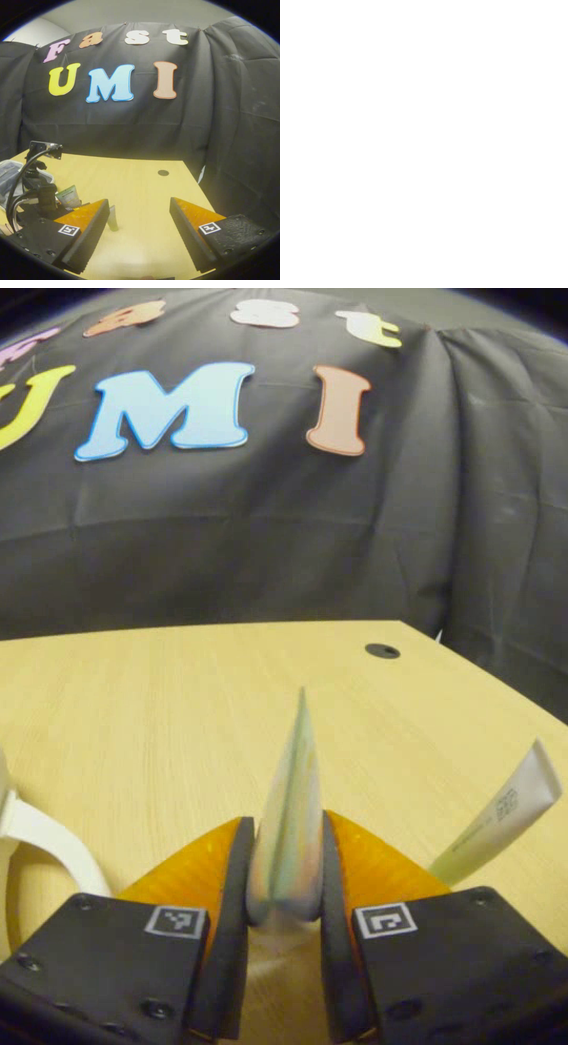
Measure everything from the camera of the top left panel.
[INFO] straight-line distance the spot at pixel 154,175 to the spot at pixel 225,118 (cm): 54.4
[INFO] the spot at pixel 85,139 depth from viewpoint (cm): 84.7
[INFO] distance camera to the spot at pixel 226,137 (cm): 58.9
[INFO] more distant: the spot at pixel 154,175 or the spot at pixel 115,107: spot at pixel 115,107
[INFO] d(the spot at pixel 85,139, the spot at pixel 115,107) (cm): 33.7
